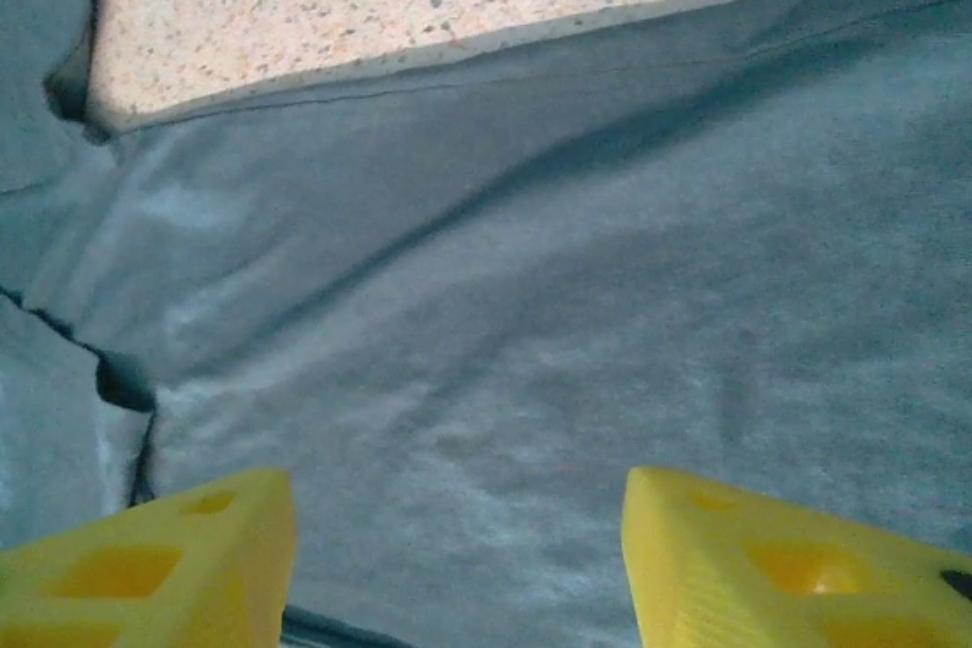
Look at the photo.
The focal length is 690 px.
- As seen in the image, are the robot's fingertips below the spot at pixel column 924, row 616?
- no
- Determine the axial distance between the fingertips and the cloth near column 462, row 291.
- 139 millimetres
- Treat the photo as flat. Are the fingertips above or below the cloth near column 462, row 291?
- below
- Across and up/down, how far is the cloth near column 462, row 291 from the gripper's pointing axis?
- 3 millimetres to the right and 48 millimetres down
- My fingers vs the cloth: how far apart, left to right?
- 3 millimetres to the right
